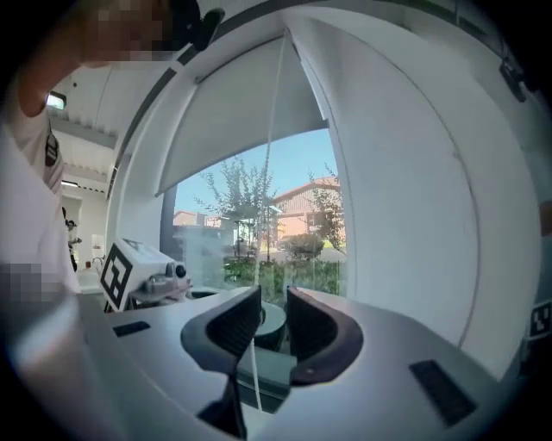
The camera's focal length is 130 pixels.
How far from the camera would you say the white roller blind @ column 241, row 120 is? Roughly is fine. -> About 13 in.
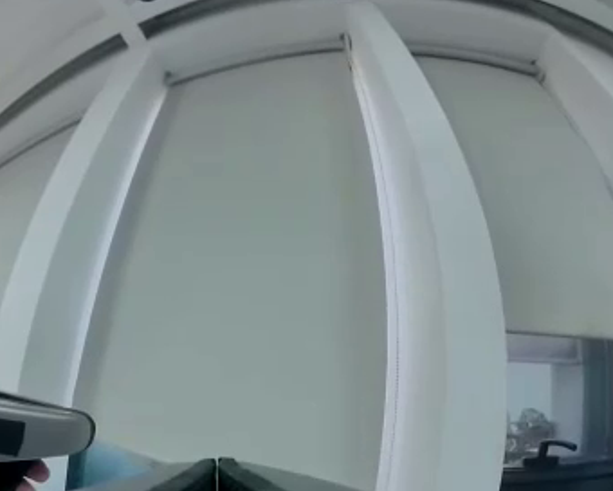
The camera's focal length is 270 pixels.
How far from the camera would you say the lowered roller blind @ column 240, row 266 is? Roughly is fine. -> About 23 in.
